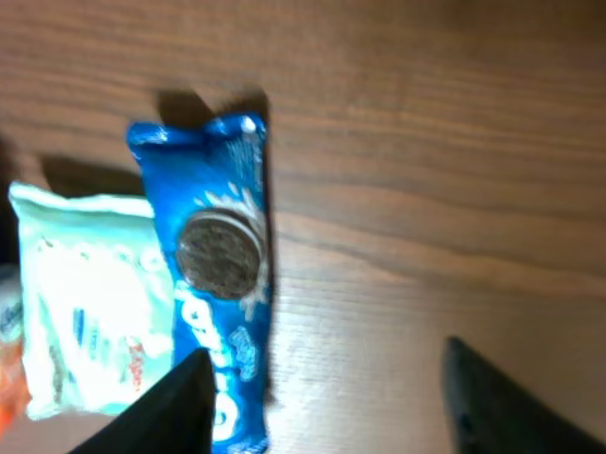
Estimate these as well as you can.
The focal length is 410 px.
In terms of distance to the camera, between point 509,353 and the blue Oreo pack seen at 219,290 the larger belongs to point 509,353.
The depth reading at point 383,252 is two hundred nine millimetres.
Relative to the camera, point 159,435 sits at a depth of sixty-five millimetres.
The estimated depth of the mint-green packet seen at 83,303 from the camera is one hundred ninety-six millimetres.
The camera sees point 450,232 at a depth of two hundred one millimetres.
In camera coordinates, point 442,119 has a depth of one hundred eighty-four millimetres.
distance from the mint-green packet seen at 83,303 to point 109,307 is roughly eleven millimetres
